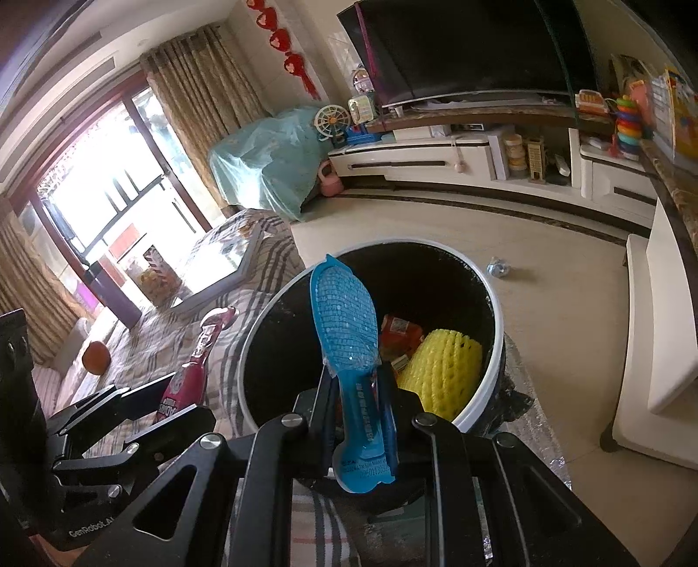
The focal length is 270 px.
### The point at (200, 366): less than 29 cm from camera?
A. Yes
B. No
A

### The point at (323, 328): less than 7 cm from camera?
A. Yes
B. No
B

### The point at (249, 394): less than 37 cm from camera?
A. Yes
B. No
A

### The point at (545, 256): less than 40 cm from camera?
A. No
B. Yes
A

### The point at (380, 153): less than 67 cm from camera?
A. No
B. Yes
A

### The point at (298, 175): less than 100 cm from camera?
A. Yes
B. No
B

